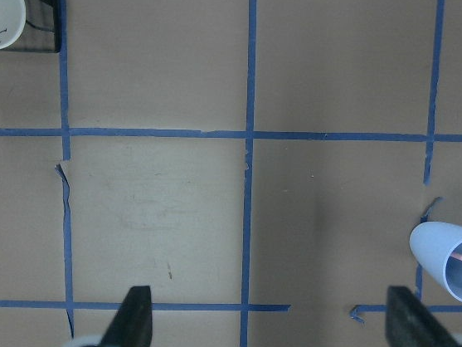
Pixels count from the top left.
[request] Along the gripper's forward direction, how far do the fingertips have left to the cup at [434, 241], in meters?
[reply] 0.298
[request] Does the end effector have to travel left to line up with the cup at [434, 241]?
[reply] No.
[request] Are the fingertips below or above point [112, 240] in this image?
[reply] Below.
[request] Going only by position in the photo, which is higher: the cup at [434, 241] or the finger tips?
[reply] The cup at [434, 241].
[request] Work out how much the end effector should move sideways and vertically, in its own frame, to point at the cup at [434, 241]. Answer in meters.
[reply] 0.224 right / 0.077 down
